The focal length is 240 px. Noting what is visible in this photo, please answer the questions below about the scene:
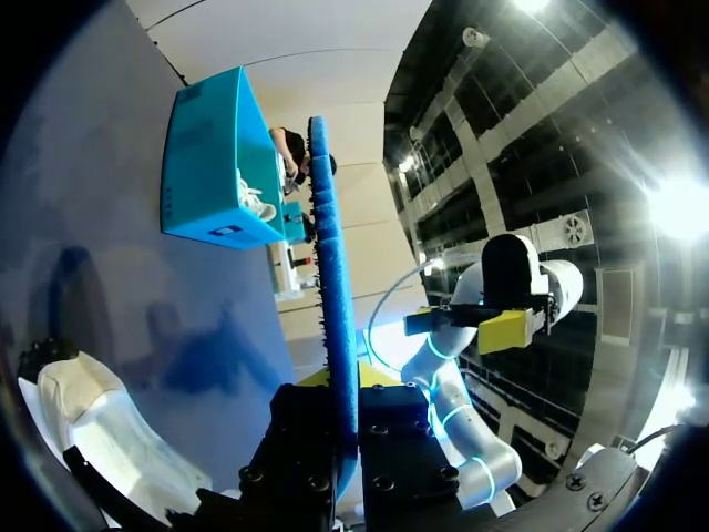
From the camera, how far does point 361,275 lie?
7.665 feet

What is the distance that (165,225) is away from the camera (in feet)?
0.861

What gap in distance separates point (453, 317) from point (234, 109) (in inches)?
16.77

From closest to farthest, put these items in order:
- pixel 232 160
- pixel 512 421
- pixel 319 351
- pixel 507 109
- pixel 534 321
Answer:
pixel 534 321 < pixel 232 160 < pixel 319 351 < pixel 507 109 < pixel 512 421

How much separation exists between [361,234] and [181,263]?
2207mm

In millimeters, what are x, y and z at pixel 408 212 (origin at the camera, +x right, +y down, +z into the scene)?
(1750, -1858, 7040)

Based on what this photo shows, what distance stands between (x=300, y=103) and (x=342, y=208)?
1234 millimetres

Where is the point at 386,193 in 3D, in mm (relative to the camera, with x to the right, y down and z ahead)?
(394, -911, 2611)

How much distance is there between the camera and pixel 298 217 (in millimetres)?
1729

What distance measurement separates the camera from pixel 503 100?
2894mm

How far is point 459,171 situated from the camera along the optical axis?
4.717m

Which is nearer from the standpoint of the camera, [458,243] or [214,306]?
[214,306]

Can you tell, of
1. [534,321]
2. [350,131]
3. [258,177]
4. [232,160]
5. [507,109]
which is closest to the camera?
[534,321]

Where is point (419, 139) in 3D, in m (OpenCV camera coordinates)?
(1.878, -3.713, 5.633)

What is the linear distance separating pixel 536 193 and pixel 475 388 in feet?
17.036

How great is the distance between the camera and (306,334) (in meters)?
2.149

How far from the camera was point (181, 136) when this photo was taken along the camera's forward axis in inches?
10.22

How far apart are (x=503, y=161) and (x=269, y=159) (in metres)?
4.851

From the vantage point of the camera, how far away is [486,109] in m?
3.359

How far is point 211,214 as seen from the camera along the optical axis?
272 millimetres

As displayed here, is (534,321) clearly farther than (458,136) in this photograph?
No

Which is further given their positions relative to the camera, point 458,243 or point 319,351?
point 458,243

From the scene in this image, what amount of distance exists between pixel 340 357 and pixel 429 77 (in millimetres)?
6487
